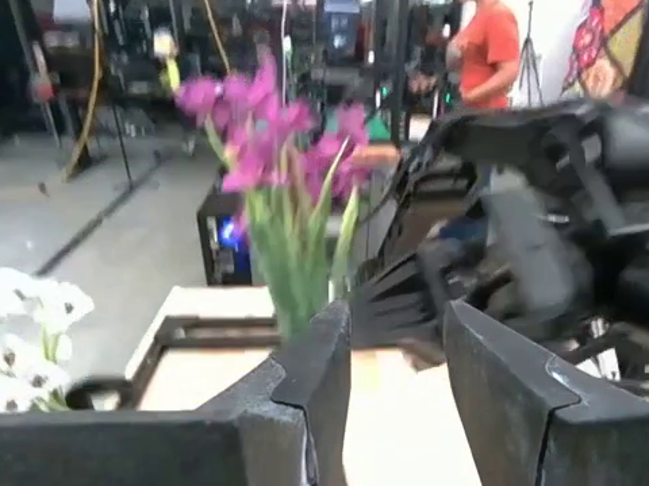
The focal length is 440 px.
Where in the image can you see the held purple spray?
(273, 137)

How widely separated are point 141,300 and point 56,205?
1582 mm

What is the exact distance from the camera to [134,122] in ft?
12.773

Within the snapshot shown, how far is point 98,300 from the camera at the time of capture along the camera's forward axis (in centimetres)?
230.4

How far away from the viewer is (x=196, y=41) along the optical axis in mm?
3790

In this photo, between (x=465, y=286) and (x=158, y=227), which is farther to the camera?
(x=158, y=227)

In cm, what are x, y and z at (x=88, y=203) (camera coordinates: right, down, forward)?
(-175.1, -29.7, 339.3)

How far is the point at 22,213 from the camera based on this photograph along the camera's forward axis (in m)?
3.236

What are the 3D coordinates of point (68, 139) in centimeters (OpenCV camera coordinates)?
(-229.4, -93.0, 410.4)

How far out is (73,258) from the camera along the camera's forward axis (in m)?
2.699

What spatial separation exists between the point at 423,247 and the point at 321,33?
340.6 cm

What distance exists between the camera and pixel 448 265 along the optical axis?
8.83 inches

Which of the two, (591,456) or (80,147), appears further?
(80,147)

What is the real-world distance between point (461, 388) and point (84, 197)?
12.792ft

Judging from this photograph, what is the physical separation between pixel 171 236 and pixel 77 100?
5.279 feet

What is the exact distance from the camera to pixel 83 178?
3.832 metres

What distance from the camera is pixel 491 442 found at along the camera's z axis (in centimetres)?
7.6

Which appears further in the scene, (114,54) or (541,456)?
(114,54)
